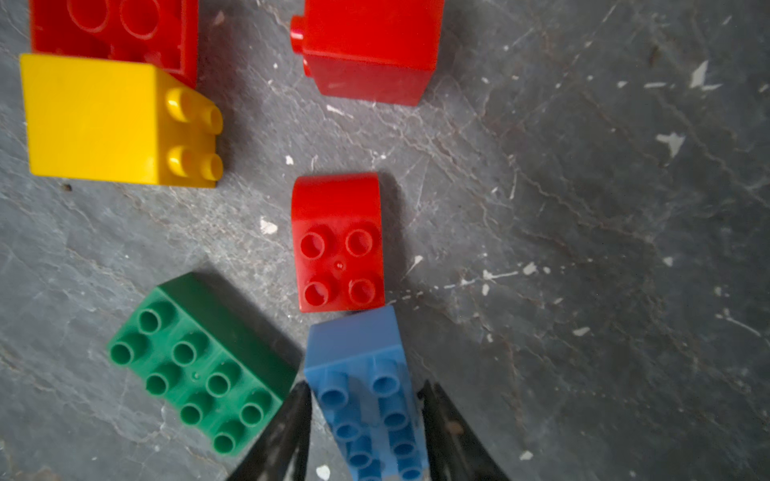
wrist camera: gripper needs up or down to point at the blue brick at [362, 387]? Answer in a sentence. It has to go up to point at the blue brick at [362, 387].
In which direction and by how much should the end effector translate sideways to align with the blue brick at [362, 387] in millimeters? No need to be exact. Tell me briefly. About 3 millimetres left.
